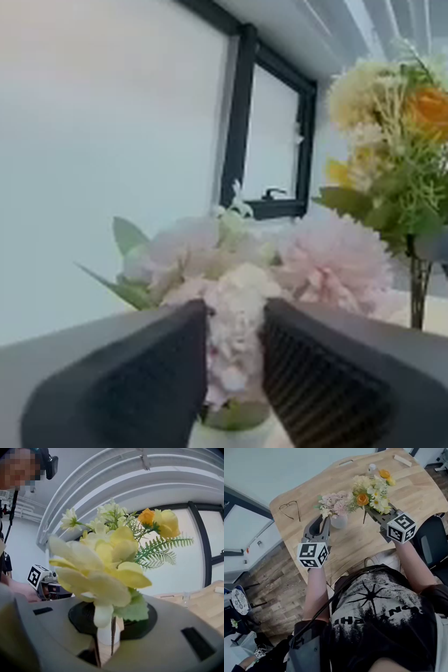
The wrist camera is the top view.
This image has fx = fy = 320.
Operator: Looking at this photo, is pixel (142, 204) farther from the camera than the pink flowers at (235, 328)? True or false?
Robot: true
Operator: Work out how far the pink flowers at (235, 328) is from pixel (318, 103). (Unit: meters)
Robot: 2.119 meters
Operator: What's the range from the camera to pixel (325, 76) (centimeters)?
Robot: 181.7 centimeters
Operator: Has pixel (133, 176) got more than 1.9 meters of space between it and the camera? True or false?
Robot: false
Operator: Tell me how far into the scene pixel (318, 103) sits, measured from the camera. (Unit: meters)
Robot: 1.973 meters
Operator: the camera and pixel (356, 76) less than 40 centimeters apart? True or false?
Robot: true
